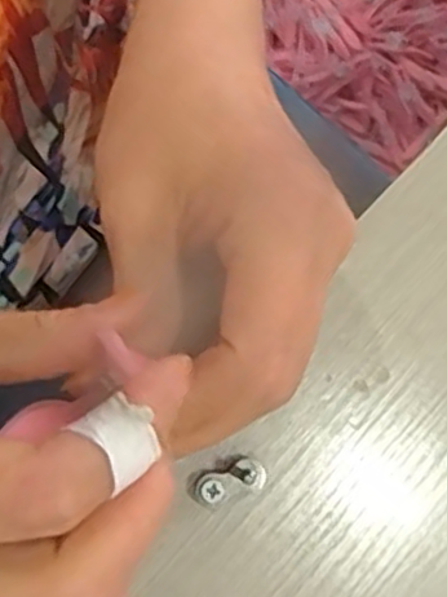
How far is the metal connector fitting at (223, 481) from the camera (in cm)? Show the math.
Edges: (189, 493), (264, 467)
Physical size ~ 2.7 cm
Apparent size = sqrt((264 - 189)**2 + (493 - 467)**2) = 79 px
Focal length ~ 810 px
Distance = focal length * physical size / apparent size = 810 * 2.7 / 79 = 27.7 cm
